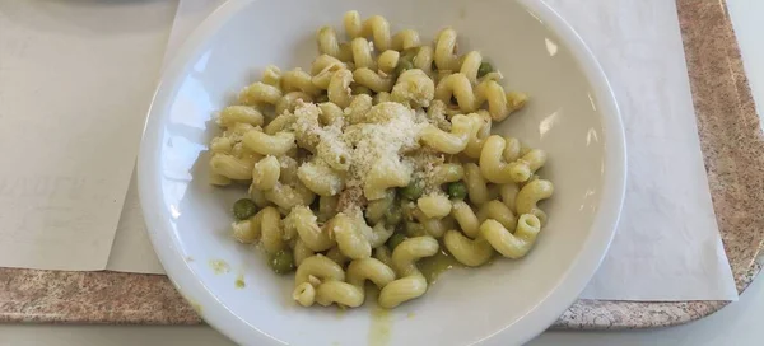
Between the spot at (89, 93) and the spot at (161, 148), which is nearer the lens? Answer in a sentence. Measured from the camera, the closer of the spot at (161, 148) and the spot at (89, 93) is the spot at (161, 148).
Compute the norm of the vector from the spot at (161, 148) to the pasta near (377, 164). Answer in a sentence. The straight-line distance between the spot at (161, 148) and the pasta near (377, 164) is 10.1 cm.
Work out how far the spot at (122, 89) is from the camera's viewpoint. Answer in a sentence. The spot at (122, 89) appears at a camera distance of 55.2 cm.
